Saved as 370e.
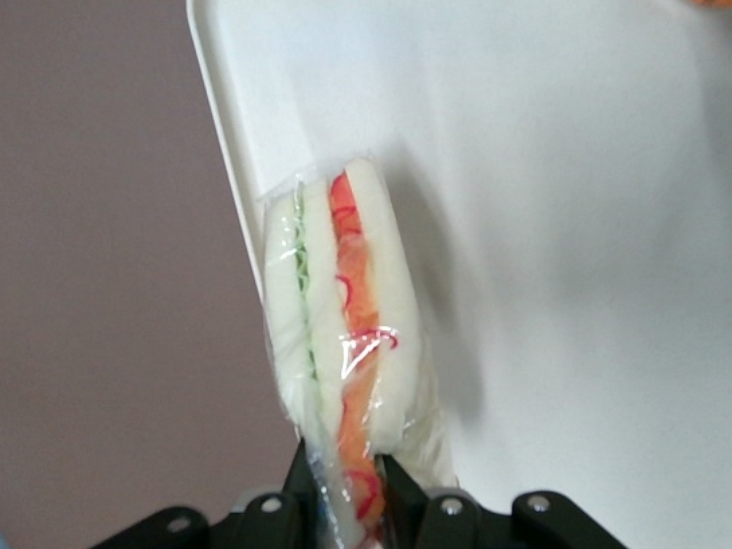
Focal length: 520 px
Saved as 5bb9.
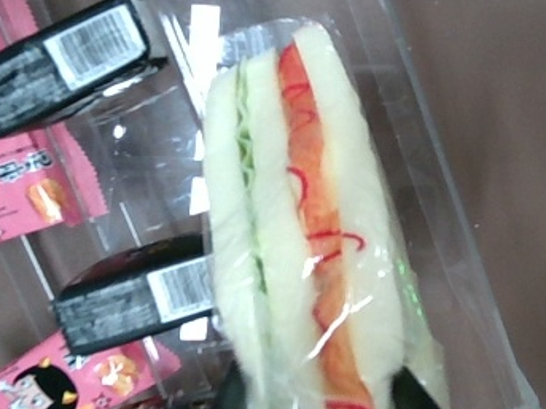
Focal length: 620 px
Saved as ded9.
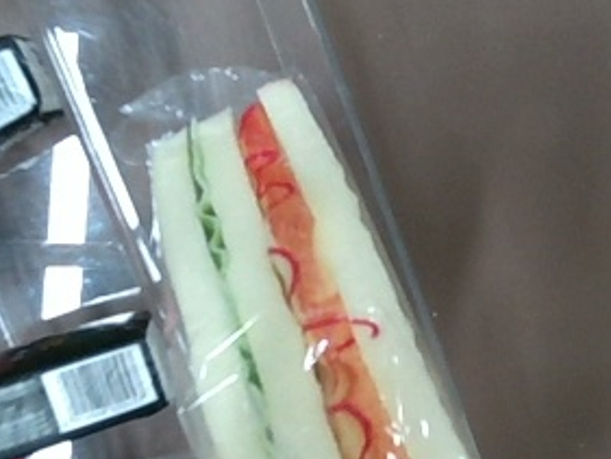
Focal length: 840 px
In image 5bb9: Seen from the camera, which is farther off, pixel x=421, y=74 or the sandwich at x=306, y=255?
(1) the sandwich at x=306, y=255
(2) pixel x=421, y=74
(2) pixel x=421, y=74
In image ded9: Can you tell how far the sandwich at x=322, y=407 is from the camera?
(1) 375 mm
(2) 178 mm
(2) 178 mm
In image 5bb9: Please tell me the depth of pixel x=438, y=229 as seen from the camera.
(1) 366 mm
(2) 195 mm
(1) 366 mm
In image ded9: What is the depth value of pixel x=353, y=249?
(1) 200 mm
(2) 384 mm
(1) 200 mm
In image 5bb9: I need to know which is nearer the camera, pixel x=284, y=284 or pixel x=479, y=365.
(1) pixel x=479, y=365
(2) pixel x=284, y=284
(2) pixel x=284, y=284
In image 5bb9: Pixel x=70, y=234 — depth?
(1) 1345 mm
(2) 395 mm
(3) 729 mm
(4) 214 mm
(2) 395 mm
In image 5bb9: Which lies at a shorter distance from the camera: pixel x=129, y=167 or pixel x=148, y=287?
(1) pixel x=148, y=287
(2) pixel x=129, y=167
(1) pixel x=148, y=287
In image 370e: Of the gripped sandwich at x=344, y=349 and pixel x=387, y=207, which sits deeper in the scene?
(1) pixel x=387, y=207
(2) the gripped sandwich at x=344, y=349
(1) pixel x=387, y=207
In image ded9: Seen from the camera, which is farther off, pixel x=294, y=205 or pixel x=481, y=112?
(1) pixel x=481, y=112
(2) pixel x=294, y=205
(1) pixel x=481, y=112
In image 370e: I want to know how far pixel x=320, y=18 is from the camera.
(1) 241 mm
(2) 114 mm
(1) 241 mm
